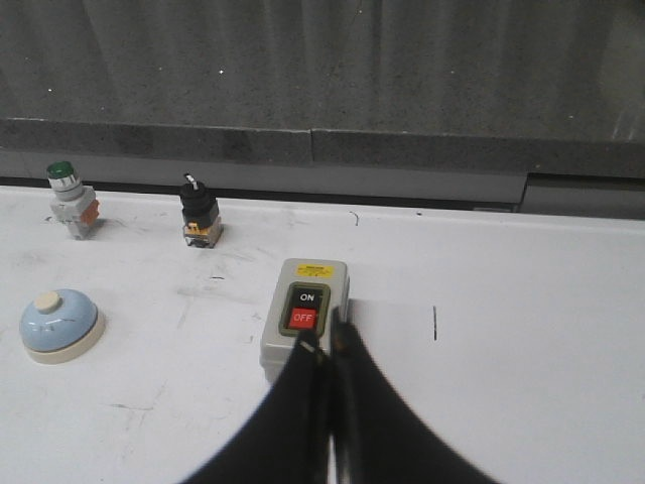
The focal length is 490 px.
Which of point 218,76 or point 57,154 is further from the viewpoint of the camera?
point 218,76

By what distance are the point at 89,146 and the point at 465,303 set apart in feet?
1.430

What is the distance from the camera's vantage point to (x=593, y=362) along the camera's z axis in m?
0.388

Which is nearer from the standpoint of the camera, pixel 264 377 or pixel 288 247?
pixel 264 377

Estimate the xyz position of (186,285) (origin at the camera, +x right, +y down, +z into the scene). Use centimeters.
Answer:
(-12.6, 5.3, 47.1)

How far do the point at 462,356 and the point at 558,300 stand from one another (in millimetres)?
111

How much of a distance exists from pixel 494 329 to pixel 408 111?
0.797 ft

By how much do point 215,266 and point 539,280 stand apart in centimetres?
30.7

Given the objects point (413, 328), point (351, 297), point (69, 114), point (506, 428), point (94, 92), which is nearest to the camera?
point (506, 428)

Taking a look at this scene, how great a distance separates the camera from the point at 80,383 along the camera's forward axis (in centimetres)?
39.1

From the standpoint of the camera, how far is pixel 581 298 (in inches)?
17.28

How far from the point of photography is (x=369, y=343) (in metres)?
0.412

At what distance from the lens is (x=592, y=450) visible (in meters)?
0.334

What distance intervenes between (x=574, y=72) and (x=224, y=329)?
19.73 inches

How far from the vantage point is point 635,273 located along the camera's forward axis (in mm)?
460

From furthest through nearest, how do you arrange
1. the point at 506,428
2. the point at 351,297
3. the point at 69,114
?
the point at 69,114 → the point at 351,297 → the point at 506,428

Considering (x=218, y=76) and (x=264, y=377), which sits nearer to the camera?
(x=264, y=377)

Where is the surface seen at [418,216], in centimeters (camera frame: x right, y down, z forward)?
(10.9, -1.5, 54.3)

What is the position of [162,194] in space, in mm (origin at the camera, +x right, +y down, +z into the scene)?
(-192, -44, 610)

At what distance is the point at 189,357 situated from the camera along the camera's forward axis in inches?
16.00

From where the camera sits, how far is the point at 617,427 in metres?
0.346

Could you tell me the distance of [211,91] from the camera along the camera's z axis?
0.595 m

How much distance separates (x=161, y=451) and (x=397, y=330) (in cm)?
20.3
